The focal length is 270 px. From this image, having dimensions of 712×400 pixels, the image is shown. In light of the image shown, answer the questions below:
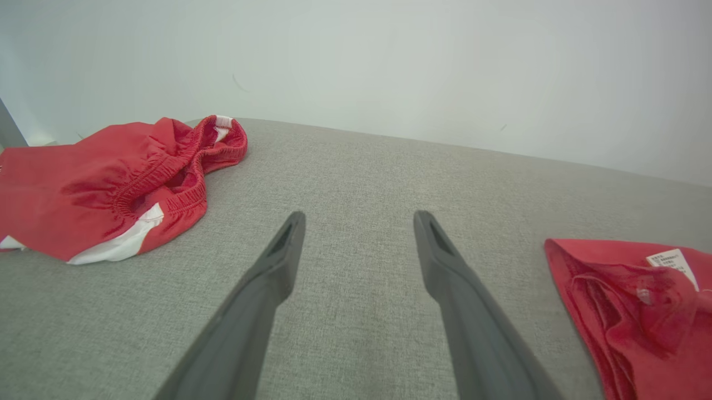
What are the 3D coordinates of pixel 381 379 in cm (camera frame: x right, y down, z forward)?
(1.4, 9.7, 15.3)

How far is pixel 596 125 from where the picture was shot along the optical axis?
0.552 m

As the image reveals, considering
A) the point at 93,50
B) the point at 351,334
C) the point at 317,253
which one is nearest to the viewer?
the point at 351,334

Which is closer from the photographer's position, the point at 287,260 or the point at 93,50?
the point at 287,260

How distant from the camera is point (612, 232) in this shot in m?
0.264

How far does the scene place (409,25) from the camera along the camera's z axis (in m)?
0.494

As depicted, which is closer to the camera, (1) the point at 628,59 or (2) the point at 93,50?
(1) the point at 628,59

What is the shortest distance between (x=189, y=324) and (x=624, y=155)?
2.799 feet

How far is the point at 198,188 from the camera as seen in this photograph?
0.234m

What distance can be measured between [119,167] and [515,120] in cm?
66.5

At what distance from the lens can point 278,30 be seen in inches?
20.42

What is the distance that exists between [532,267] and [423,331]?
4.60 inches

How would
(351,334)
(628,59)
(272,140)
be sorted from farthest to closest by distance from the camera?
1. (628,59)
2. (272,140)
3. (351,334)

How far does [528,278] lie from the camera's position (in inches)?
8.29

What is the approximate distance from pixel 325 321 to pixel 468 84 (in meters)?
0.556

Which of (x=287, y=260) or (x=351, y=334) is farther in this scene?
(x=351, y=334)

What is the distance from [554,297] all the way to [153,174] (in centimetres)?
34.3

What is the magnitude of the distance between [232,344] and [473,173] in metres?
0.343

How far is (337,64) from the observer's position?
543 mm

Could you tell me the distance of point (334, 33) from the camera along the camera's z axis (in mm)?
513

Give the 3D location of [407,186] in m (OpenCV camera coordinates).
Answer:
(0.057, -0.029, 0.297)

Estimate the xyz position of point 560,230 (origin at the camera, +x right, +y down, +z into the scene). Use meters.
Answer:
(0.202, 0.018, 0.259)

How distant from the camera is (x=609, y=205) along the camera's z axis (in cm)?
30.9
